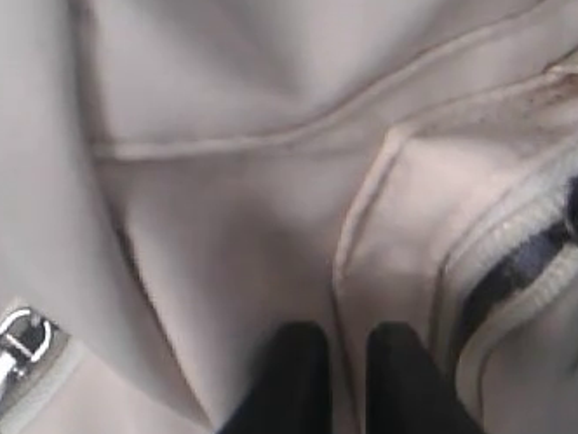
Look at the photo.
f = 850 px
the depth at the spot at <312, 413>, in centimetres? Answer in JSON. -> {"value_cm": 10.0}
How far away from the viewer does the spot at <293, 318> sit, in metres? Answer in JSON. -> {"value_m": 0.122}
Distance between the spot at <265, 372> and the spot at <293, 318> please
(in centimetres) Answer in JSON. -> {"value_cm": 2.0}
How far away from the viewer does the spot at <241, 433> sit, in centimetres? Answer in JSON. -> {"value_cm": 8.9}
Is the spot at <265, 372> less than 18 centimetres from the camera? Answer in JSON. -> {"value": true}
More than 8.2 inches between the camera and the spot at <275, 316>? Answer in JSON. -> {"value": false}
